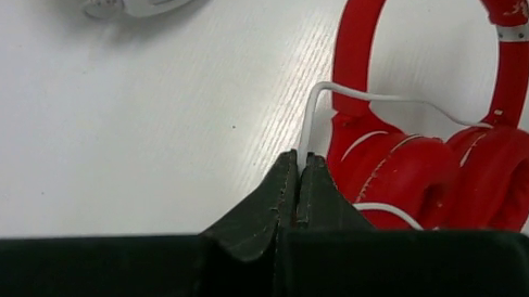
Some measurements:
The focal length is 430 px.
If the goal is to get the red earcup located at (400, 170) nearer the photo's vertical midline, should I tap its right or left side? right
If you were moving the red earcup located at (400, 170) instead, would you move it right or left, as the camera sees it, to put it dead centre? left
